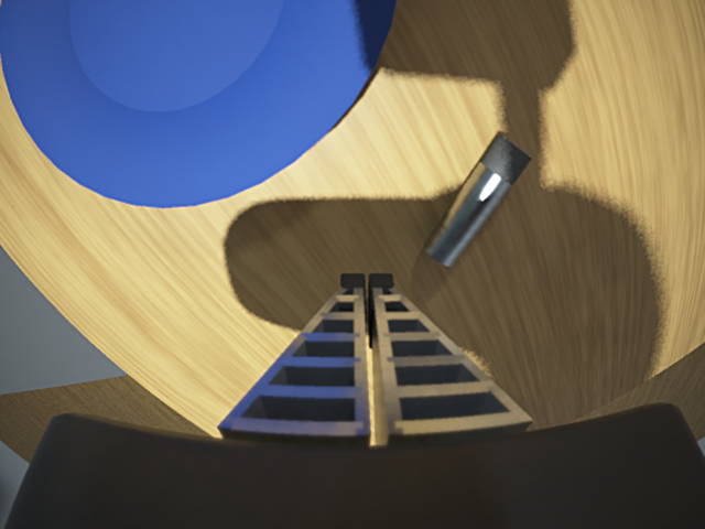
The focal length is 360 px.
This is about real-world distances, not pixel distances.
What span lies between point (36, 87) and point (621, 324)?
0.311 meters

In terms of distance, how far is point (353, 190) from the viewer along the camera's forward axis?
12.6 centimetres

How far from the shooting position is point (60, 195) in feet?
0.395

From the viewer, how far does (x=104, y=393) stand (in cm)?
136.2

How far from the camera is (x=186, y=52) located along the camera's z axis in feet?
0.302

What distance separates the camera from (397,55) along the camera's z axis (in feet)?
0.327

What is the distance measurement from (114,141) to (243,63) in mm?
54

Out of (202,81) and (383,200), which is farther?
(383,200)

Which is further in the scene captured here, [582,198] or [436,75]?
[582,198]

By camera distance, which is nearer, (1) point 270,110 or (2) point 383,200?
(1) point 270,110

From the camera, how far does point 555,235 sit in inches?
5.41

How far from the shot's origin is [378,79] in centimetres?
10.4

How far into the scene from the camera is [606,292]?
0.515ft

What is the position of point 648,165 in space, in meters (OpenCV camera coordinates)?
(0.132, -0.044, 0.117)

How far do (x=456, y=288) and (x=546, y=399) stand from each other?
135 mm

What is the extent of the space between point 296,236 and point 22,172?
0.453 feet

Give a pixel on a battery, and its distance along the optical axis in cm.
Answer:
[476, 201], 11.5 cm

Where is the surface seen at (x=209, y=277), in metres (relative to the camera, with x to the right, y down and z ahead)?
(-0.062, 0.005, 0.147)
